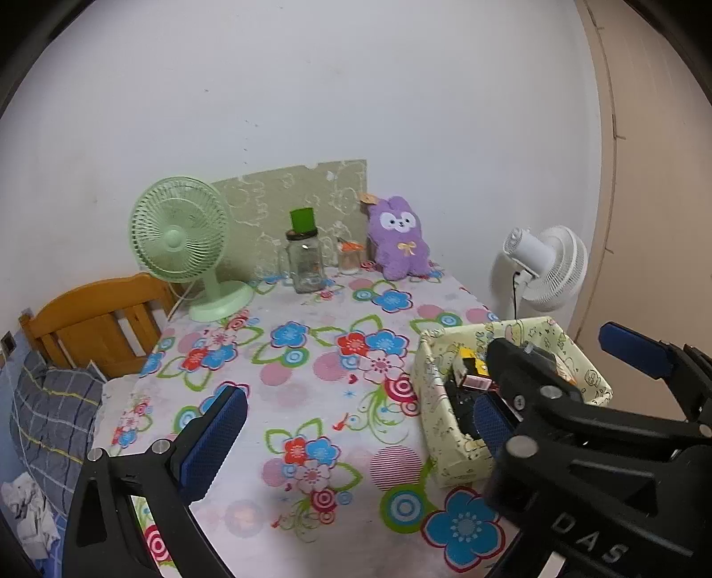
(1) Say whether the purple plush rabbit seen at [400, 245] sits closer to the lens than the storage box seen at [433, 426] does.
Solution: No.
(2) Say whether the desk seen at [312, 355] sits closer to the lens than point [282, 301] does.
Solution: Yes.
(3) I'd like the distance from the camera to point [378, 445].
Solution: 29.3 cm.
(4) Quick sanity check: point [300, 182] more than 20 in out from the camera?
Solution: Yes.
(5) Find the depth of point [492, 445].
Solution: 8.9 cm.
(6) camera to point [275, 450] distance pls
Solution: 29.1 cm.
